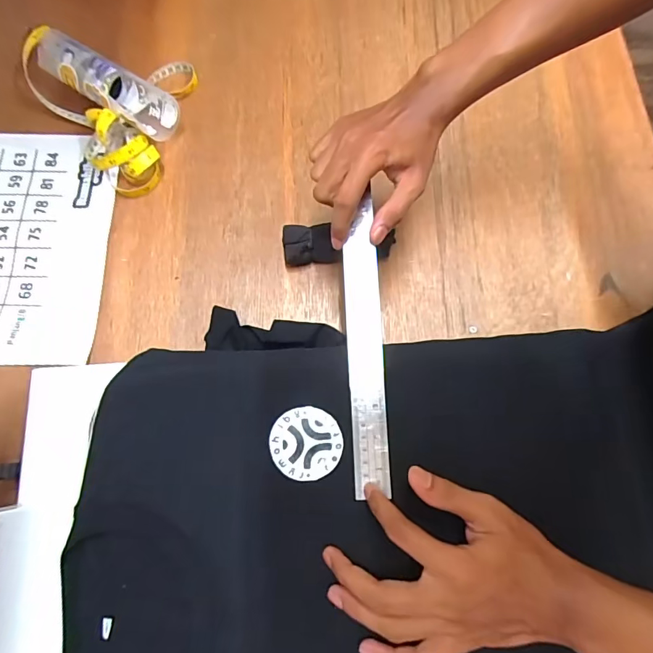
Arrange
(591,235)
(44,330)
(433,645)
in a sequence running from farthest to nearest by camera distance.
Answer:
(591,235), (44,330), (433,645)

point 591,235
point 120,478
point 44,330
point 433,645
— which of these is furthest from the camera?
point 591,235

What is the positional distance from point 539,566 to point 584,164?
1.618 ft

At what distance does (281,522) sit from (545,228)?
0.453 metres

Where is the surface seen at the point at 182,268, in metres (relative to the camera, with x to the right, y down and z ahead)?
(-0.169, -0.068, 0.514)

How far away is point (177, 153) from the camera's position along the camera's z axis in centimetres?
54.9

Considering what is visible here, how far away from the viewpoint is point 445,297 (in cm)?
51.2

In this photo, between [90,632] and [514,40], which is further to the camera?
[514,40]

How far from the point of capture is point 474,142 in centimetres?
56.3

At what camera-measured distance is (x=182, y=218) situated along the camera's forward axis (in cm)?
52.9

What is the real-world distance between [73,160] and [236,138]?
202 mm

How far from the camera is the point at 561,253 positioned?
1.731 feet

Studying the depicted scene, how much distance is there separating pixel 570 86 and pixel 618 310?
316mm

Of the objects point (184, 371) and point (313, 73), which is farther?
point (313, 73)

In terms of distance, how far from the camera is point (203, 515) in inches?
13.76

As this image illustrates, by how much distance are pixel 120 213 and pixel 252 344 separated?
9.58 inches

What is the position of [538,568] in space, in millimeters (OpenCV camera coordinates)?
(144, 164, 297)

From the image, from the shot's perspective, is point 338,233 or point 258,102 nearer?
point 338,233

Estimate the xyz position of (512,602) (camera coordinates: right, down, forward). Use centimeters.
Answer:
(12.3, 18.3, 29.1)

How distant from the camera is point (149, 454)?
356mm

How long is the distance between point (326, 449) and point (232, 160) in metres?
0.386

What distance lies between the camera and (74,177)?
1.771 feet

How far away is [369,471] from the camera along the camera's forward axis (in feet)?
1.166
